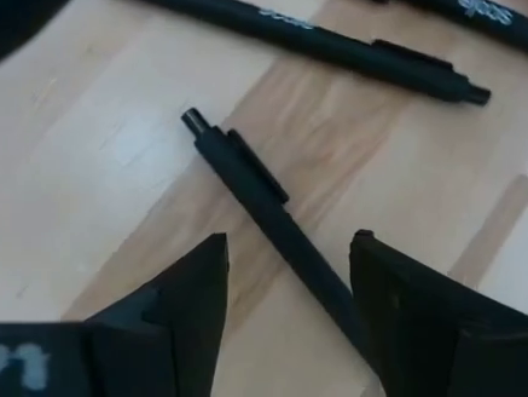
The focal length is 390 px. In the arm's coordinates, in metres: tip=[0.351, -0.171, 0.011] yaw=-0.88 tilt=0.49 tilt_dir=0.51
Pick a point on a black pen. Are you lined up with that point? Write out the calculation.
Black pen: pixel (266, 197)
Where the gripper would land: (284, 249)
Gap right in the picture ≈ -0.006 m
Gap up in the picture ≈ 0.016 m
Picture right, in the arm's axes = (cos(yaw), sin(yaw)) = (cos(-0.88), sin(-0.88)) = (0.637, -0.771)
Picture up, in the arm's axes = (-sin(yaw), cos(yaw)) = (0.771, 0.637)
Move = gap right × picture right + gap up × picture up = -0.006 × (0.637, -0.771) + 0.016 × (0.771, 0.637) = (0.009, 0.015) m
Goal = tip + move = (0.351, -0.171) + (0.009, 0.015) = (0.360, -0.156) m
Distance to move = √(0.009² + 0.015²) = 0.017 m
Lined up (within 0.02 m)? 0.017 < 0.02, so yes
